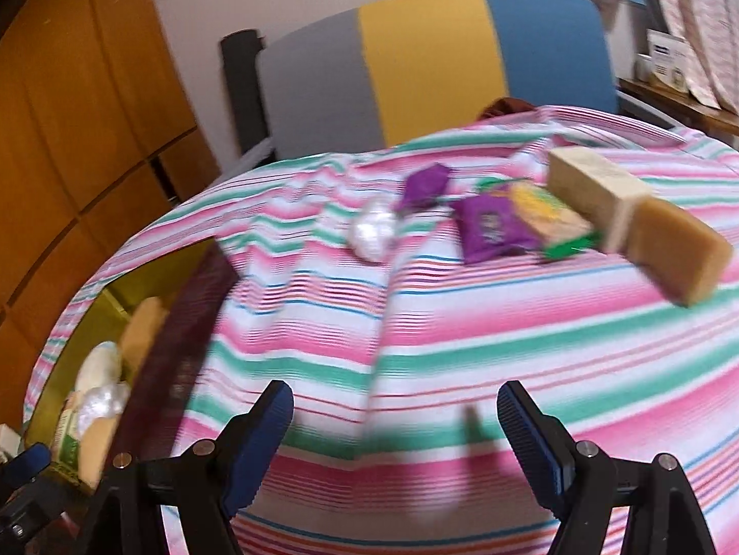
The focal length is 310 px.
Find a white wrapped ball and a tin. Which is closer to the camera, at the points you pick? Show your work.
White wrapped ball: pixel (376, 234), depth ≈ 24.2 cm
Tin: pixel (131, 298), depth ≈ 32.4 cm
Compare the depths: 24.2 < 32.4
Closer to the camera: white wrapped ball
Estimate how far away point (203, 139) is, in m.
1.120
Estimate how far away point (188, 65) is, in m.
0.868
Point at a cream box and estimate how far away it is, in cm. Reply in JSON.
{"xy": [595, 191], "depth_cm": 19.0}
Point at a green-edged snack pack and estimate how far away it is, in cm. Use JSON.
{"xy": [549, 219], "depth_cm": 21.1}
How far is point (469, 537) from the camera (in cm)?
10.1
